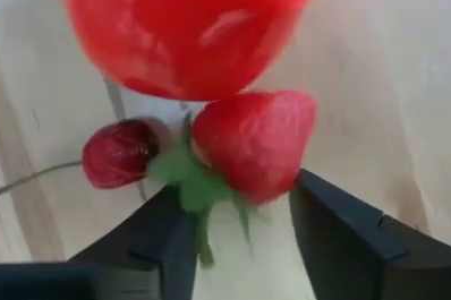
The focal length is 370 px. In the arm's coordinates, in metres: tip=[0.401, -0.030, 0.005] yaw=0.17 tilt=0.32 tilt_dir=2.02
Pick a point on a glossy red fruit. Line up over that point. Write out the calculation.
Glossy red fruit: at (252, 128)
Where the gripper would land: (255, 183)
Gap right in the picture ≈ -0.001 m
Gap up in the picture ≈ 0.017 m
Picture right, in the arm's axes = (cos(yaw), sin(yaw)) = (cos(0.17), sin(0.17)) = (0.986, 0.169)
Picture up, in the arm's axes = (-sin(yaw), cos(yaw)) = (-0.169, 0.986)
Move = gap right × picture right + gap up × picture up = -0.001 × (0.986, 0.169) + 0.017 × (-0.169, 0.986) = (-0.004, 0.017) m
New position = tip + move = (0.401, -0.030) + (-0.004, 0.017) = (0.397, -0.013) m
Length of the move = √((-0.004)² + 0.017²) = 0.017 m
Lined up before the move (within 0.02 m)? 0.017 < 0.02, so yes
